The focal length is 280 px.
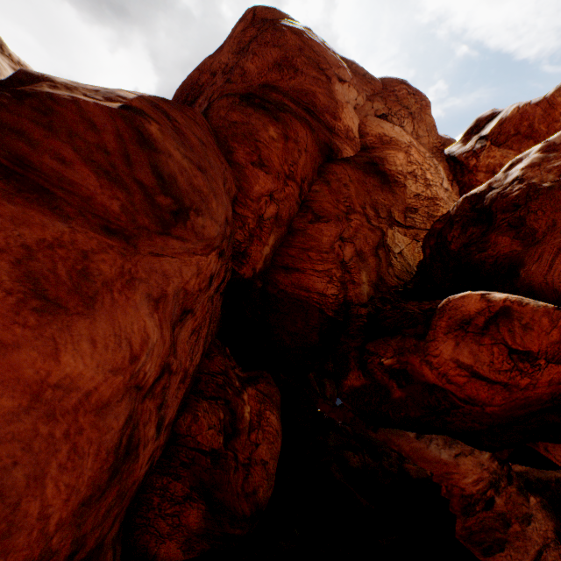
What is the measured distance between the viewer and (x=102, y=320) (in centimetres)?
710

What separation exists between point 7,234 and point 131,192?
3.28m

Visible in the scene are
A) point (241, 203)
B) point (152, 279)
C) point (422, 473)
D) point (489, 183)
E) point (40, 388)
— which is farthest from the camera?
point (422, 473)

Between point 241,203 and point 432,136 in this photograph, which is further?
point 432,136

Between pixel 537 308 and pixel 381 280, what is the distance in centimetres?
969

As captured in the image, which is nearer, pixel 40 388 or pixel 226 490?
pixel 40 388

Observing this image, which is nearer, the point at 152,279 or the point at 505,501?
the point at 152,279

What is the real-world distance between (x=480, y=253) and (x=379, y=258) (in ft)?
20.1

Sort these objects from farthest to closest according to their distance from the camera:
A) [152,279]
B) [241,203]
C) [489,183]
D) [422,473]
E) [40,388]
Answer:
[422,473]
[241,203]
[489,183]
[152,279]
[40,388]

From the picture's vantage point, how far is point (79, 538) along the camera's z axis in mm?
6781

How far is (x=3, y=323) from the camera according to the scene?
5535 mm

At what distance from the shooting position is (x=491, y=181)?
11.6m

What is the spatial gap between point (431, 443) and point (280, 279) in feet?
36.0

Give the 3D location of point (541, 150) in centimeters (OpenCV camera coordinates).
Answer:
(954, -476, 1026)

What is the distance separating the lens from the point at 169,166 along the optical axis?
9703 mm

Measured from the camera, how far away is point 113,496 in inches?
305

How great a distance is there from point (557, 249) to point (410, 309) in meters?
5.06

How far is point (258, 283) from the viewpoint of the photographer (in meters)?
17.4

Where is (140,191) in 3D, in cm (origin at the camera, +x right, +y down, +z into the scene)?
(-440, -280, 882)

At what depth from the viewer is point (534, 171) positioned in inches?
393

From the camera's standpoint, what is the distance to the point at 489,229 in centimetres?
1108

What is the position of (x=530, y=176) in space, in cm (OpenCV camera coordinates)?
(891, -370, 998)

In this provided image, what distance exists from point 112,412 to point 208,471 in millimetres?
5968
